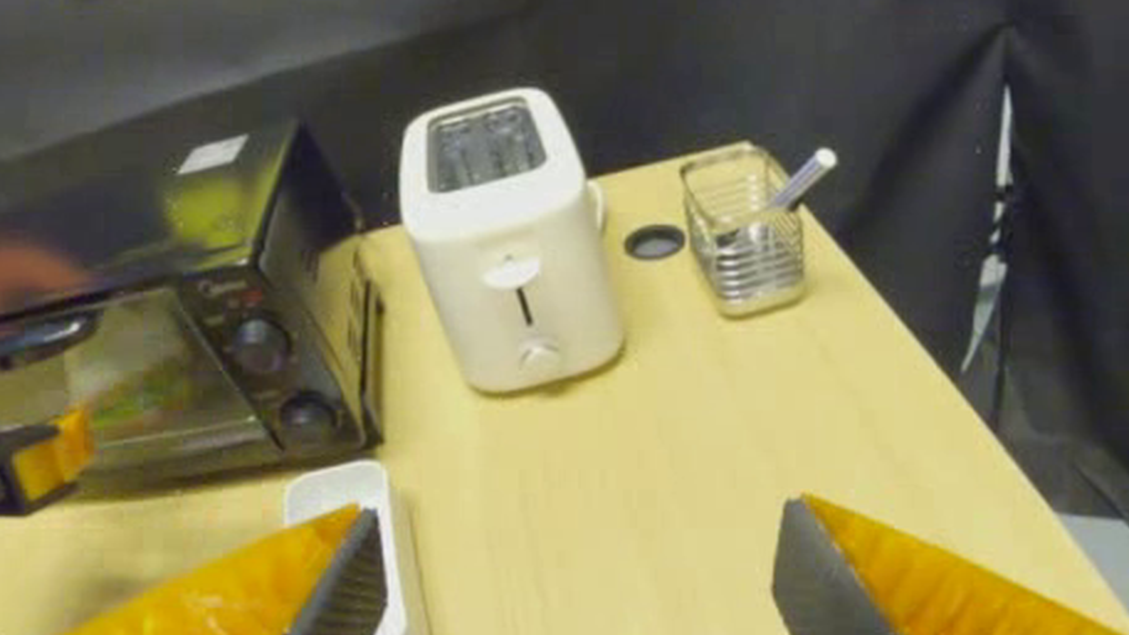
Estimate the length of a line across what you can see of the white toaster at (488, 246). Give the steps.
Real span ≈ 12.7 cm
Edge pixels: (421, 264), (600, 217)
Span in pixels = √((600 − 421)² + (264 − 217)²) = 185 px
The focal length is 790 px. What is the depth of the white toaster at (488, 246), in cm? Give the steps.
Depth = focal length × real span ÷ span in pixels = 790 × 12.7 ÷ 185 = 54.2 cm
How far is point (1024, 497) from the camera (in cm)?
37.7
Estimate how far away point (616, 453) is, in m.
0.511
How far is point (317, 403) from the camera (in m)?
0.511
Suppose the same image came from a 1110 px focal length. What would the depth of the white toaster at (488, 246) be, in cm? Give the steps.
Depth = focal length × real span ÷ span in pixels = 1110 × 12.7 ÷ 185 = 76.2 cm
